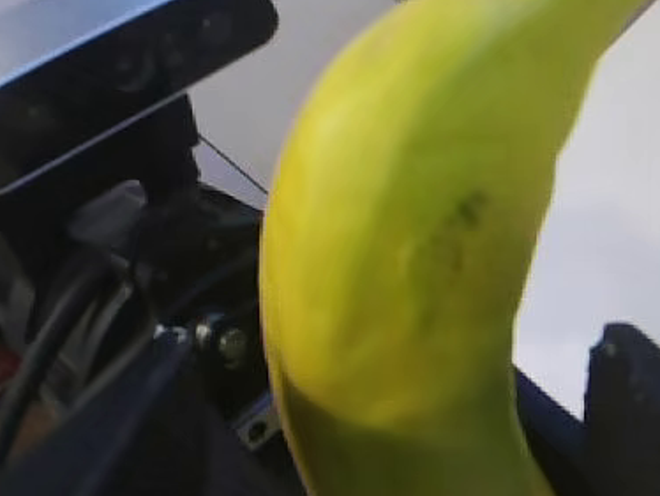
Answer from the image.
What is the true 3D distance from point (x=373, y=9) to point (x=606, y=232)? No need to be exact.
Roughly 62 centimeters in a straight line.
Say how far point (x=562, y=330) is from point (x=442, y=143). No need to be exact.
It comes to 53 centimeters.
What depth would a depth sensor at the camera report for point (x=562, y=330)? No need to be exact.
It's roughly 60 centimeters from the lens.
nearer the camera? point (x=37, y=447) or point (x=558, y=329)
point (x=37, y=447)
Depth reading at point (x=251, y=187)? No need to be exact.
That's 126 centimeters.
Can you tell how far point (x=373, y=9) is from the camera? No need to be exact.
Depth: 114 centimeters.
How much greater is the camera distance to point (x=606, y=232) than to point (x=442, y=143)? No need to be exact.
About 53 centimeters further away.
